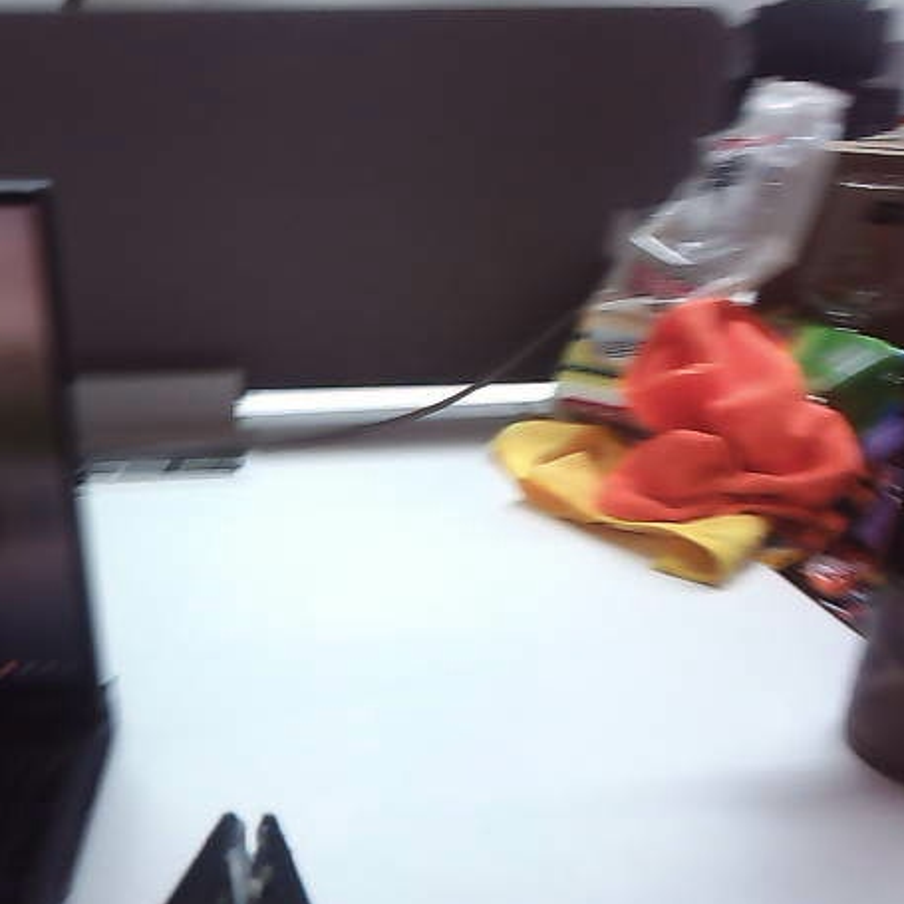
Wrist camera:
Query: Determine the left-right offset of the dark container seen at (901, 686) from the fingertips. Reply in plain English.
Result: The left-right offset of the dark container seen at (901, 686) with respect to the end effector is 26.0 centimetres right.
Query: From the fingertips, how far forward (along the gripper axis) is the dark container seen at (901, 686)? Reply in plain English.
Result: Along the tool axis, the dark container seen at (901, 686) sits beyond the tool tip by 23.7 centimetres.
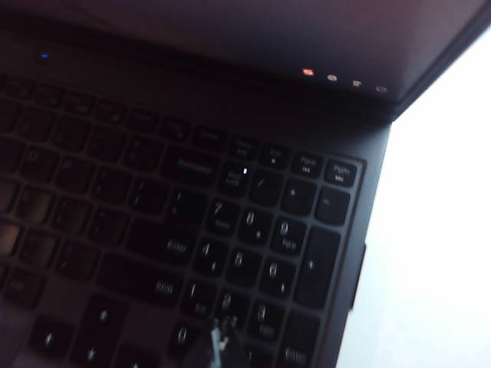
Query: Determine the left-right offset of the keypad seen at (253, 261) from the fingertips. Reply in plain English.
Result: The left-right offset of the keypad seen at (253, 261) with respect to the end effector is 0.9 centimetres right.
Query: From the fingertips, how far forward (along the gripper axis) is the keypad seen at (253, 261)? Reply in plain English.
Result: Along the tool axis, the keypad seen at (253, 261) sits beyond the tool tip by 5.2 centimetres.
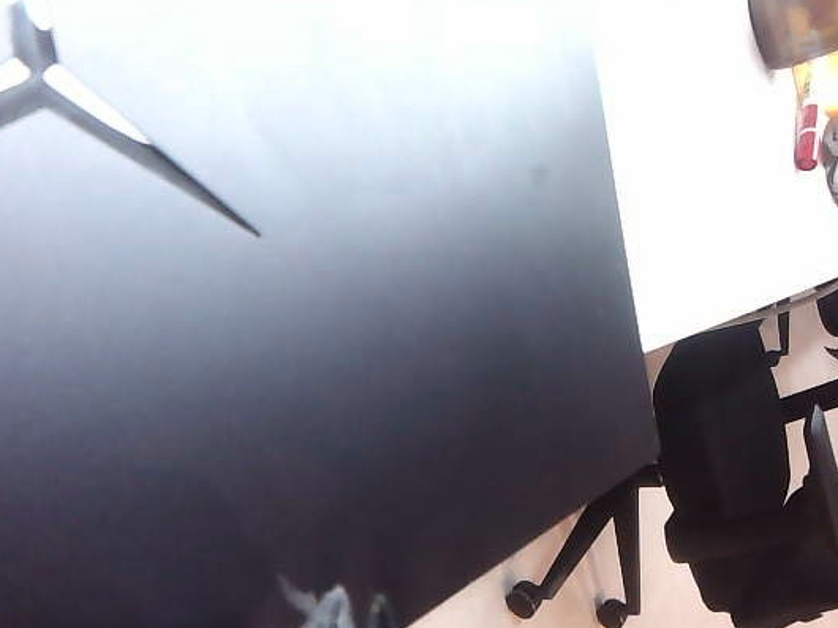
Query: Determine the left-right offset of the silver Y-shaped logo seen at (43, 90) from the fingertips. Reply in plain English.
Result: The left-right offset of the silver Y-shaped logo seen at (43, 90) with respect to the end effector is 4.4 centimetres left.
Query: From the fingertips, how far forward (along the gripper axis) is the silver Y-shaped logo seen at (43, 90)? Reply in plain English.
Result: Along the tool axis, the silver Y-shaped logo seen at (43, 90) sits beyond the tool tip by 3.8 centimetres.
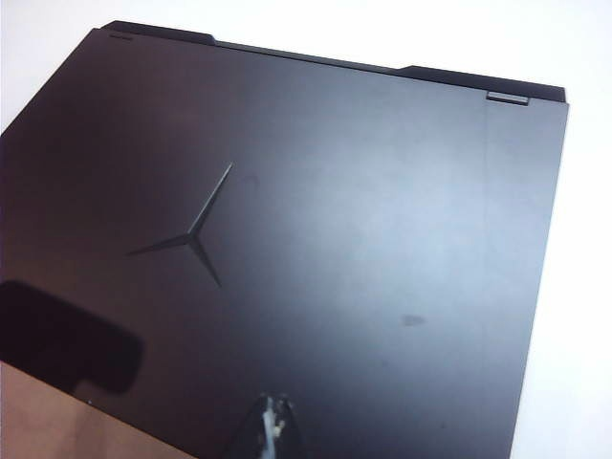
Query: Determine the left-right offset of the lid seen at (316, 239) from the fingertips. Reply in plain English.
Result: The left-right offset of the lid seen at (316, 239) with respect to the end effector is 0.9 centimetres right.
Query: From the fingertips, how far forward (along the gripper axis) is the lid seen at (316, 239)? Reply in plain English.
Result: Along the tool axis, the lid seen at (316, 239) sits beyond the tool tip by 13.5 centimetres.
